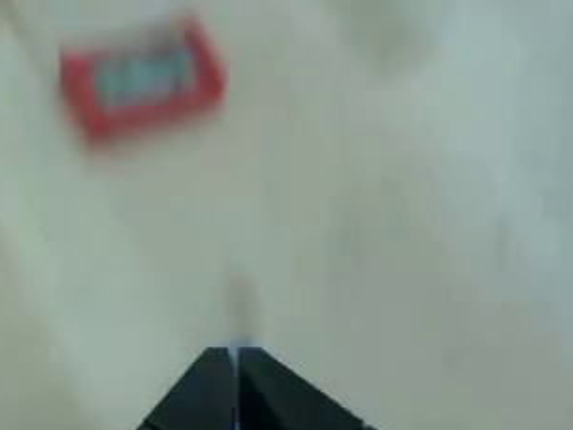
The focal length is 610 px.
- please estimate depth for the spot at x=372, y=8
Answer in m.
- 0.345 m
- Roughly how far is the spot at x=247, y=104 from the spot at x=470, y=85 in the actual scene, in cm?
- 13.0 cm
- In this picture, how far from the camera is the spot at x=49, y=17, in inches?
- 10.3 in
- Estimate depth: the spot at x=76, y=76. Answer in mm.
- 252 mm
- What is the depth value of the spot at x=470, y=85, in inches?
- 13.8 in
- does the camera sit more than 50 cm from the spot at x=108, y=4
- no
